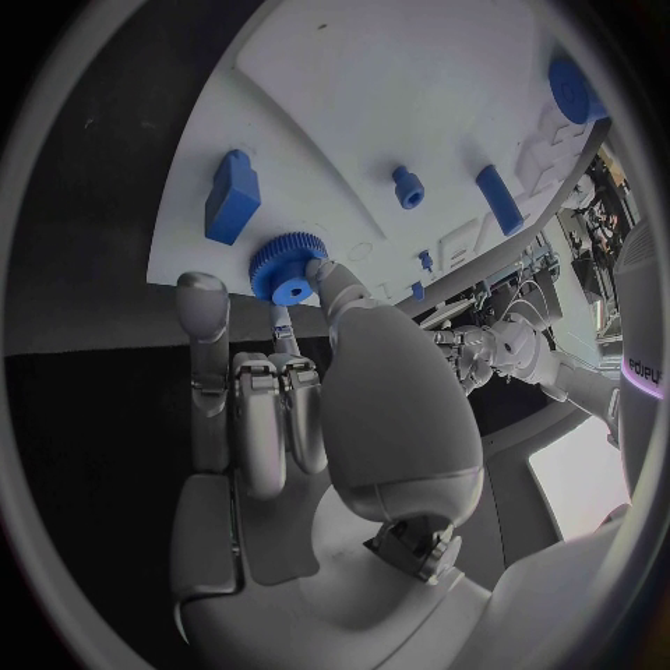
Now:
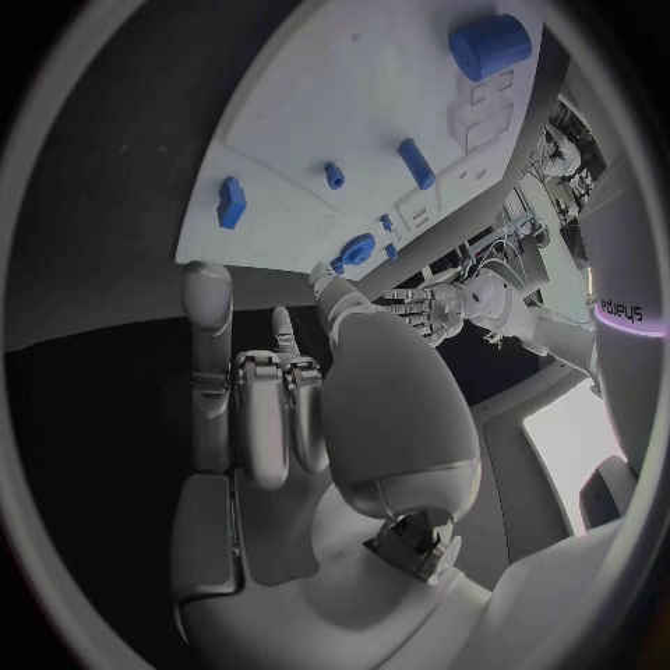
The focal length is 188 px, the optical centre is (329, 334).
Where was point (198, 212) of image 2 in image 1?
[177, 214]
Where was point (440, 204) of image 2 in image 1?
[478, 243]
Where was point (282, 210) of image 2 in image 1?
[309, 227]
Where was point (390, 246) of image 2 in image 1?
[417, 284]
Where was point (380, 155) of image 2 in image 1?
[455, 177]
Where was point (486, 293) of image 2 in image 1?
[519, 344]
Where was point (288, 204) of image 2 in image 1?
[318, 220]
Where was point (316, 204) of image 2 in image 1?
[355, 227]
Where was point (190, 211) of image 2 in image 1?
[165, 211]
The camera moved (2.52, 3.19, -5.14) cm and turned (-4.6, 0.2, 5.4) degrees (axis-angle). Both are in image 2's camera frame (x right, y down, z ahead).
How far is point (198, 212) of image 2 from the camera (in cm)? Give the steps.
Same point in image 1: (177, 214)
Lens distortion: too large to triangulate
Depth ≈ 11.3 cm
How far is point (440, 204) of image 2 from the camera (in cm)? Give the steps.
Same point in image 1: (478, 243)
Lens distortion: too large to triangulate
Depth ≈ 25.7 cm
